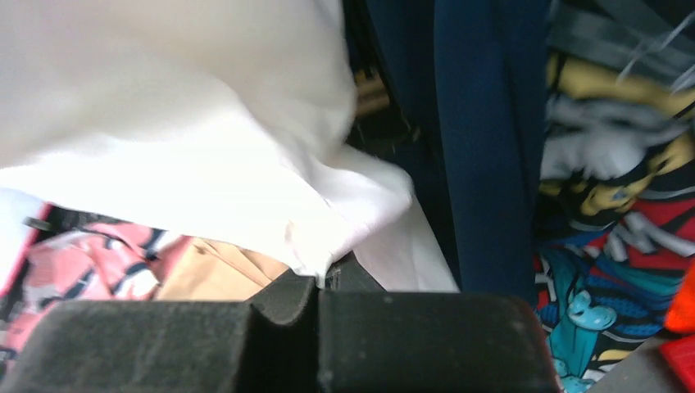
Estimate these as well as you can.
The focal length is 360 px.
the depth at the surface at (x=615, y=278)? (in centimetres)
20.6 cm.
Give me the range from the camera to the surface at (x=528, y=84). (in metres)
0.130 m.
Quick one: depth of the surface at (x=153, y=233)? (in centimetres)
43.7 cm.
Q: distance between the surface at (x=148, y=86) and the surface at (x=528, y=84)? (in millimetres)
170 mm.
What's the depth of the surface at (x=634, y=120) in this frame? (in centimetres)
13.0 cm.
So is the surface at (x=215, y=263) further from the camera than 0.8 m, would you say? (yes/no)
No.
